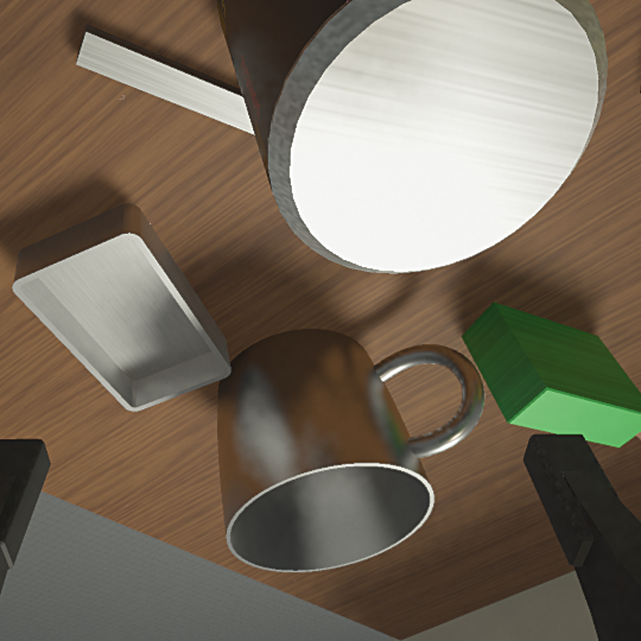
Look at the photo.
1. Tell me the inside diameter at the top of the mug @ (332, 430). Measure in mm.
~95 mm.
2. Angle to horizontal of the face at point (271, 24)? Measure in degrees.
~90°.
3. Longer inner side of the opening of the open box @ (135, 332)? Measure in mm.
~93 mm.
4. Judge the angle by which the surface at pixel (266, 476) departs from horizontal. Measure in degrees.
~90°.
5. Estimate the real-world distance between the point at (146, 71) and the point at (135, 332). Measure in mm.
~130 mm.
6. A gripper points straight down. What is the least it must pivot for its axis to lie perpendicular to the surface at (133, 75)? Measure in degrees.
~0°.
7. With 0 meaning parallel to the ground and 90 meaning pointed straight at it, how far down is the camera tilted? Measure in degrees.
~43°.
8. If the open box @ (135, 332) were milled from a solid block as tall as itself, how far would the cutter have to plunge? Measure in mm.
~18 mm.
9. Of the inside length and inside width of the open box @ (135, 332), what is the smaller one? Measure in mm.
~52 mm.
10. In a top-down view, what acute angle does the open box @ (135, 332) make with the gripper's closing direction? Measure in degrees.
~70°.
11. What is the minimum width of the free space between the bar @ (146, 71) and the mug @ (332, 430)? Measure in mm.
~112 mm.
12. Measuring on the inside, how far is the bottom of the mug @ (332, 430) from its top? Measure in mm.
~77 mm.
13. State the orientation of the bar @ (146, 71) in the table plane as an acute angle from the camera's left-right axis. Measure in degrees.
~31°.
